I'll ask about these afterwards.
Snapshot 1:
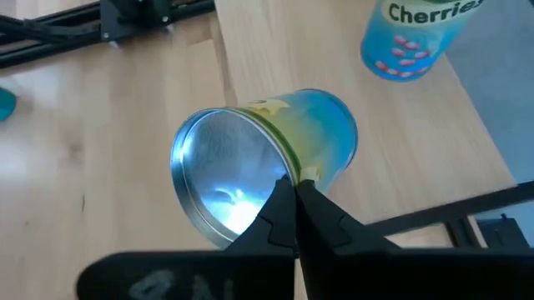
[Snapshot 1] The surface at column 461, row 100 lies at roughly 23 centimeters from the camera.
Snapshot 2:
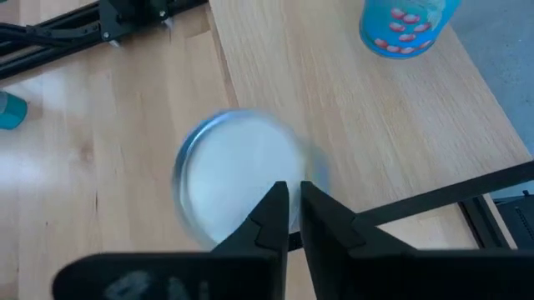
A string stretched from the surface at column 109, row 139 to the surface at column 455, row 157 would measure 46 centimeters.
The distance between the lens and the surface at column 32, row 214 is 42 centimeters.
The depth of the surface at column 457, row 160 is 20 centimeters.
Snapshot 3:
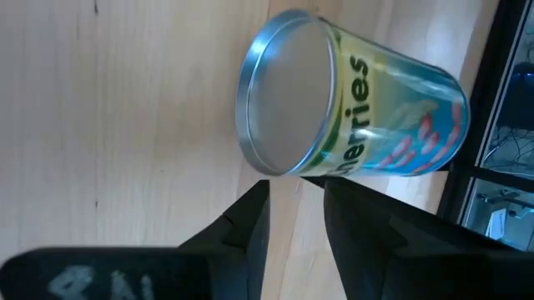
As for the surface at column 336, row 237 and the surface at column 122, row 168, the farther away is the surface at column 122, row 168.
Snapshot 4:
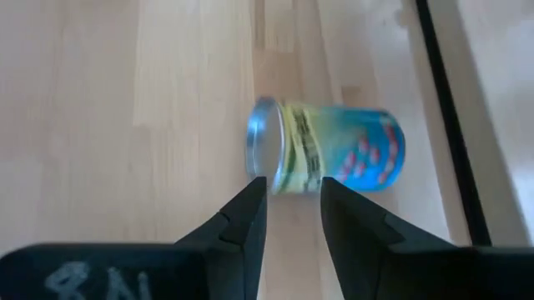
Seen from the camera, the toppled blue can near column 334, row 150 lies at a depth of 16 centimeters.
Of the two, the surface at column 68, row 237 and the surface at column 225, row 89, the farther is the surface at column 225, row 89.
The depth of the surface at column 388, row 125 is 18 centimeters.
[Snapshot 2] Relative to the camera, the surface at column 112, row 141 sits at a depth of 43 centimeters.
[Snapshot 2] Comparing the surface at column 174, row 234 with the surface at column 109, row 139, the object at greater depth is the surface at column 109, row 139.
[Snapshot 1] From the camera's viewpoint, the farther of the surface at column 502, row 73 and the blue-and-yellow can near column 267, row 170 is the surface at column 502, row 73.
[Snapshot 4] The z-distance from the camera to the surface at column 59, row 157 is 16 centimeters.
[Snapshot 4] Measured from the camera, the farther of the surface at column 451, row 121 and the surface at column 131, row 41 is the surface at column 451, row 121.
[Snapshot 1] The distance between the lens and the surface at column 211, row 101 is 42 centimeters.
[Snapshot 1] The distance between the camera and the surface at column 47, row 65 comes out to 48 centimeters.
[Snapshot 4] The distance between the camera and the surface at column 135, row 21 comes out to 20 centimeters.
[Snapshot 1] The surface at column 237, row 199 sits 13 centimeters from the camera.
